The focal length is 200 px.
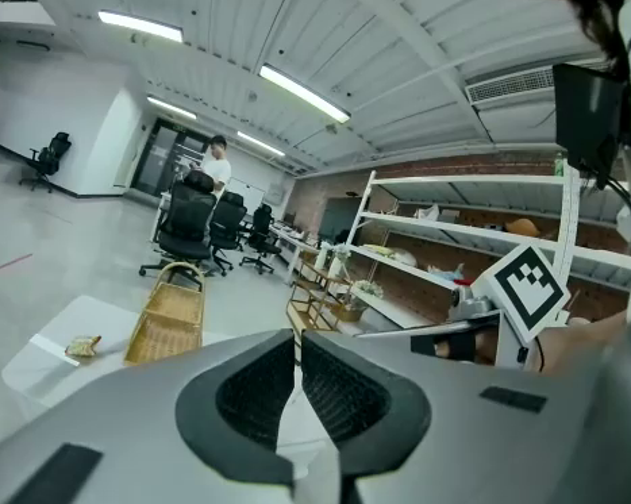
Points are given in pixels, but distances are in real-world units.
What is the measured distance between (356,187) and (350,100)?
5.268ft

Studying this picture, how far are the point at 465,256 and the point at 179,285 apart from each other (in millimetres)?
2846

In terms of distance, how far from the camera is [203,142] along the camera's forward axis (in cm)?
468.0

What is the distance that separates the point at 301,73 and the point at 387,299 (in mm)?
2968

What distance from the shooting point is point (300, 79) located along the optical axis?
2.13m

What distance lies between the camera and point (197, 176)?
1897mm

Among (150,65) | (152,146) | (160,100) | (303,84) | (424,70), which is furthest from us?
(152,146)

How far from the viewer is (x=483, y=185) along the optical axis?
1.36m

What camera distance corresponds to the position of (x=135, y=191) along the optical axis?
14.103ft

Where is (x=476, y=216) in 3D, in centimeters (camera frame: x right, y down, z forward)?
(162.0, -31.2, 177.3)

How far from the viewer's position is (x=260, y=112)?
340.5 centimetres

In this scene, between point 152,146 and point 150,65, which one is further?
point 152,146

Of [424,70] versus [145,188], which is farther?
[145,188]

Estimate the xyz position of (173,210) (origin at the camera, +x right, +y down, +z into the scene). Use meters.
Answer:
(-1.459, -0.409, 1.780)

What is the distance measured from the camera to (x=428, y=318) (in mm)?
1984

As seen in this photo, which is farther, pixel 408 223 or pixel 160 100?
pixel 160 100

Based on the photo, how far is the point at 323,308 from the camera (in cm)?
248.1

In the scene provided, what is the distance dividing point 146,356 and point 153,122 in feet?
21.89

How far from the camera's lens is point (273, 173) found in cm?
526.5

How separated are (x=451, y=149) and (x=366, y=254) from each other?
5.357ft

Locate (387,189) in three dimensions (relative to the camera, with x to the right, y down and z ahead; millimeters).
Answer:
(912, -766, 2442)

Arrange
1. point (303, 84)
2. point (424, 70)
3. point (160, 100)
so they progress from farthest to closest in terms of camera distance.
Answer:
point (160, 100) > point (303, 84) > point (424, 70)

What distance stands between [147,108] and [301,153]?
169.98 inches
